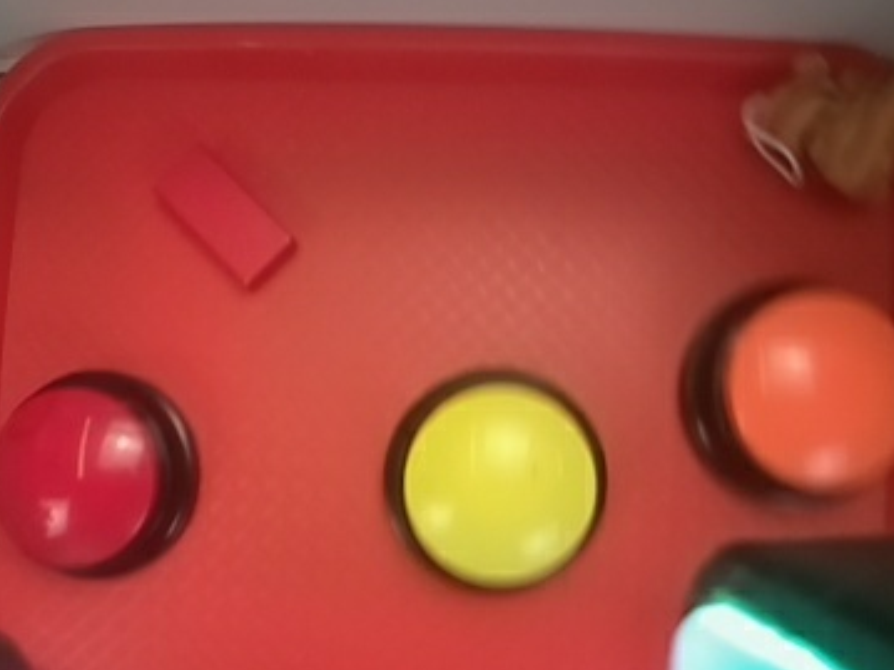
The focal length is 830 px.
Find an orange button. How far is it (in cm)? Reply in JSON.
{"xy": [818, 389], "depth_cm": 29.2}
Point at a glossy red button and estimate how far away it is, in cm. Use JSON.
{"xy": [88, 469], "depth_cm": 31.6}
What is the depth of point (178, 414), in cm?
34.0
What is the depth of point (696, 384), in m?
0.318
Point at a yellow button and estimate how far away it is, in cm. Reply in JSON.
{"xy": [499, 479], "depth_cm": 30.3}
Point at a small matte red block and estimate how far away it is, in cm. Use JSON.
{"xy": [227, 220], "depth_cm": 33.9}
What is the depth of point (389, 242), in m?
0.343
